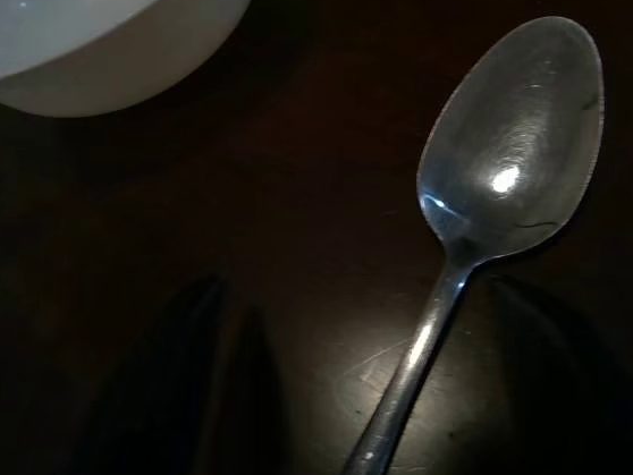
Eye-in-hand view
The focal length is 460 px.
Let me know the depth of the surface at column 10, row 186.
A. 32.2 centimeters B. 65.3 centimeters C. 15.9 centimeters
C
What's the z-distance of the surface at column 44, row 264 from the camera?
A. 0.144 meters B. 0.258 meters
A
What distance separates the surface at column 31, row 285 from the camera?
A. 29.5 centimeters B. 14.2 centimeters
B
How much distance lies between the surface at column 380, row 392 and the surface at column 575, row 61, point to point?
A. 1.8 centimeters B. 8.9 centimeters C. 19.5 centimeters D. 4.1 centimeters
B
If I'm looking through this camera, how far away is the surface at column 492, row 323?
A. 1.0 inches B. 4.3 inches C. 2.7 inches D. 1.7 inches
B
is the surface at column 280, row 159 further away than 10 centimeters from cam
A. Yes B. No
A
